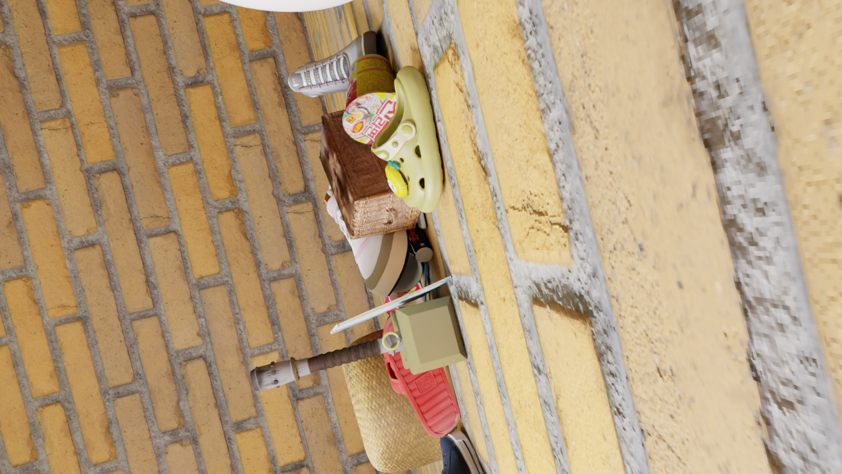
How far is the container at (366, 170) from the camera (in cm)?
96.3
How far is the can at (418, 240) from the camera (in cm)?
100.5
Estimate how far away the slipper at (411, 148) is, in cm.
76.8
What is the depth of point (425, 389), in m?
1.081
